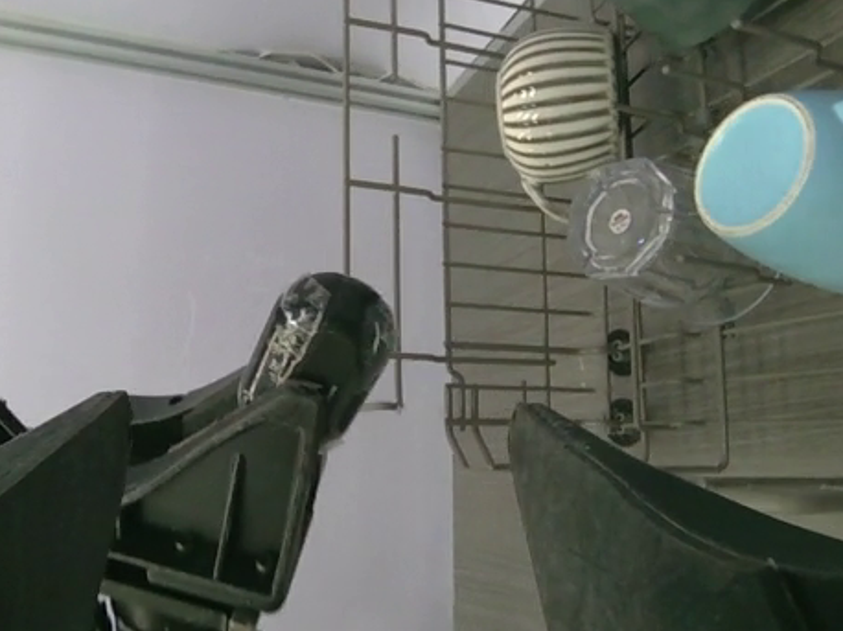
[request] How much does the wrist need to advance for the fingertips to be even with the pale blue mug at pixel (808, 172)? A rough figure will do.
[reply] 5in
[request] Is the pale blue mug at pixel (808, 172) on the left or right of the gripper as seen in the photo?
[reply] right
